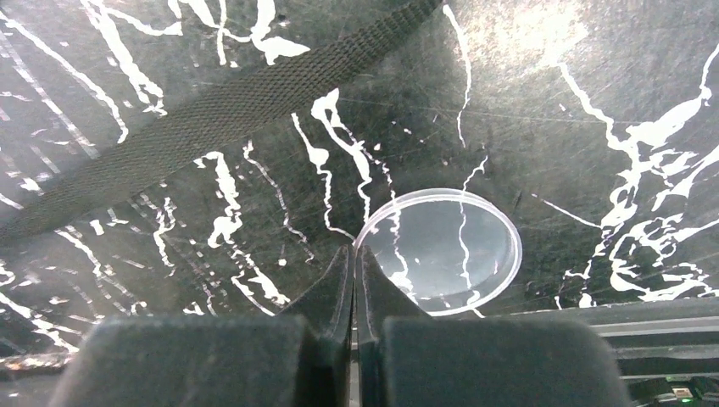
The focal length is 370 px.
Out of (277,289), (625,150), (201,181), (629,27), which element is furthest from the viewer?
(277,289)

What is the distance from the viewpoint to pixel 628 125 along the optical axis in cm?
11.5

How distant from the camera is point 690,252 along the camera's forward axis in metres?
0.142

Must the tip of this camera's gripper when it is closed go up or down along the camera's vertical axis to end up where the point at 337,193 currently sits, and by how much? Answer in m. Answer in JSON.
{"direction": "up", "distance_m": 0.025}

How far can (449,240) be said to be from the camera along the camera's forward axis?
0.493 feet

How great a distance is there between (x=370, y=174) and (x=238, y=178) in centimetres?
5.2

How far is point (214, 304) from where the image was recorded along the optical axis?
193 millimetres

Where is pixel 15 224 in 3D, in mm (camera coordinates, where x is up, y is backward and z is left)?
(-8, -171, 162)

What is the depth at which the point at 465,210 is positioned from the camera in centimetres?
14.1

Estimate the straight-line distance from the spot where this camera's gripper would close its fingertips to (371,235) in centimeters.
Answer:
1.1

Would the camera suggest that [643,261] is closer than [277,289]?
Yes

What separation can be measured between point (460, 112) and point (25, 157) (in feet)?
0.557

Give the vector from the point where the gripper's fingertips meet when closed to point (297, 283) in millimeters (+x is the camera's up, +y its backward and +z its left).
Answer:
(-17, -27, 28)

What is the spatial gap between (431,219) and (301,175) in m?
0.053

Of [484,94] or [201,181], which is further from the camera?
[201,181]

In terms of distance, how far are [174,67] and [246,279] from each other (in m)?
0.100

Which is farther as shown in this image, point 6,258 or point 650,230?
point 6,258

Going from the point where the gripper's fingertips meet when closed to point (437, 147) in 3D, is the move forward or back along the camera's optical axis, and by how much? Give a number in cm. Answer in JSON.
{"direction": "back", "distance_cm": 2.3}

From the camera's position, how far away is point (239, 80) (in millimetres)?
119

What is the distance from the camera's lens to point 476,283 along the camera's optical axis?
163 mm

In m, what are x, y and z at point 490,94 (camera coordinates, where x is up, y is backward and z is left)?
(0.035, -0.113, -0.041)

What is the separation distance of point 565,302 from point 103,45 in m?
0.206

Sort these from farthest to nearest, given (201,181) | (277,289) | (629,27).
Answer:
1. (277,289)
2. (201,181)
3. (629,27)

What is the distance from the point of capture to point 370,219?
148 mm

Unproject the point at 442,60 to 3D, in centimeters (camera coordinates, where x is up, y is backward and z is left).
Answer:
(4.4, -10.9, -2.4)

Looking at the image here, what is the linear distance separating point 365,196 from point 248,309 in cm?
9.8

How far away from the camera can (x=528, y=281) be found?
160 mm
